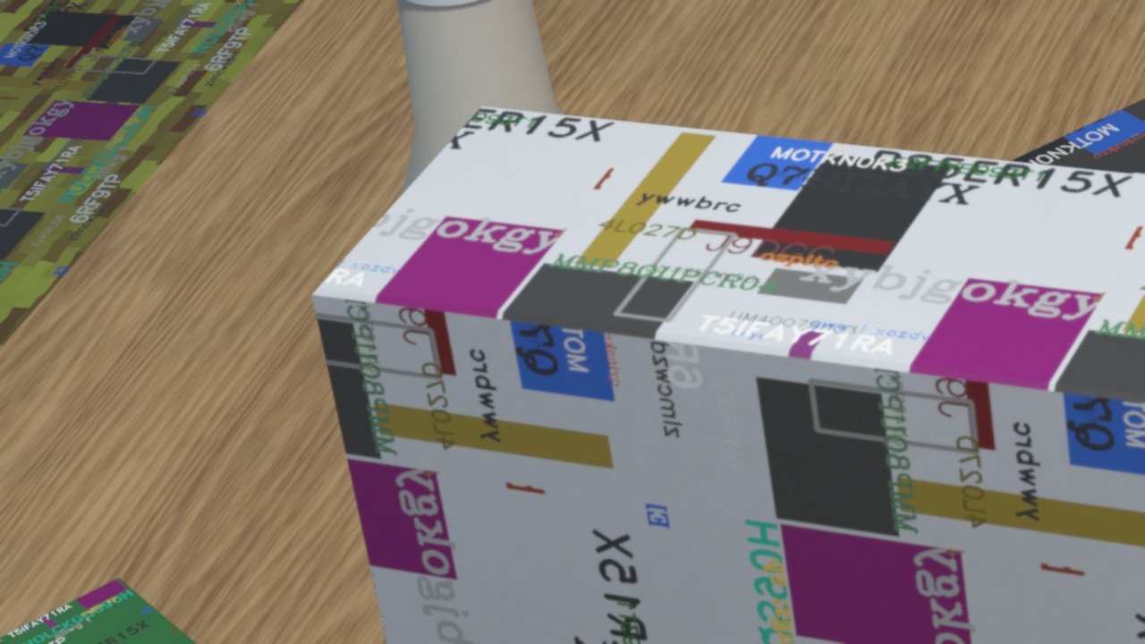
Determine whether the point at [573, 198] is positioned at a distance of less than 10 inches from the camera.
No.
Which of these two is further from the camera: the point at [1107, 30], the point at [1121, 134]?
The point at [1107, 30].
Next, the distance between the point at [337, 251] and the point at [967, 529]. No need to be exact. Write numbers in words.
Twenty-six inches.
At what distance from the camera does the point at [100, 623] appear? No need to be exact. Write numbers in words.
Forty inches.
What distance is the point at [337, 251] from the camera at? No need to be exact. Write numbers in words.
Forty-seven inches.
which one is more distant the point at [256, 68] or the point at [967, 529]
The point at [256, 68].
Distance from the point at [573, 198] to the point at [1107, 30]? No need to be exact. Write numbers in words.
Twenty-six inches.
